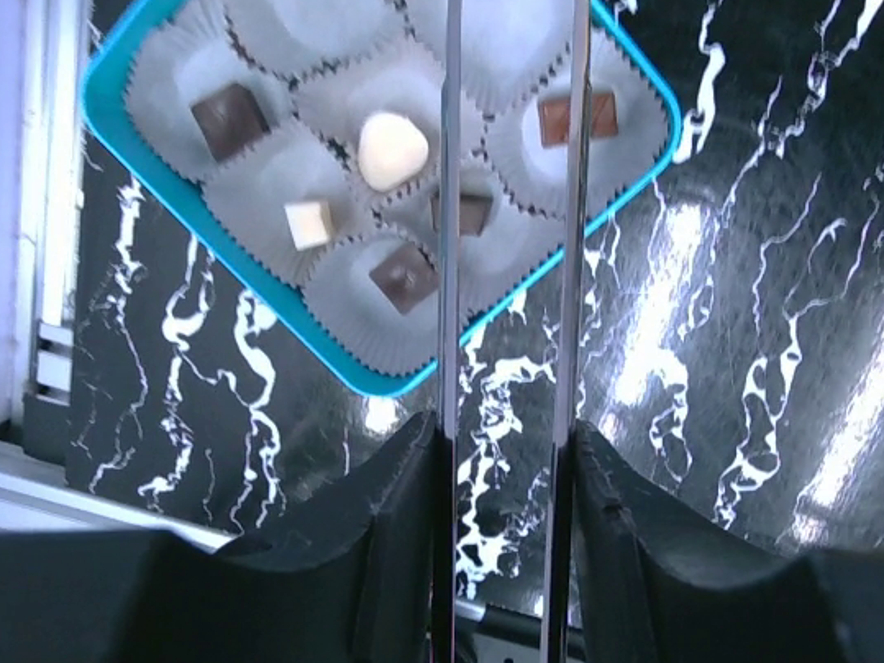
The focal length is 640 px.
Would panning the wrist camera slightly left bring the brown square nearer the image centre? no
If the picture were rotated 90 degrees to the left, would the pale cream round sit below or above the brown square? below
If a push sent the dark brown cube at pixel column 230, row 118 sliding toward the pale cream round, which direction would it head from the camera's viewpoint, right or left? right
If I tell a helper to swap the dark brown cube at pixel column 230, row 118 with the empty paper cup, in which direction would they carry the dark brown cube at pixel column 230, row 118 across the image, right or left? right
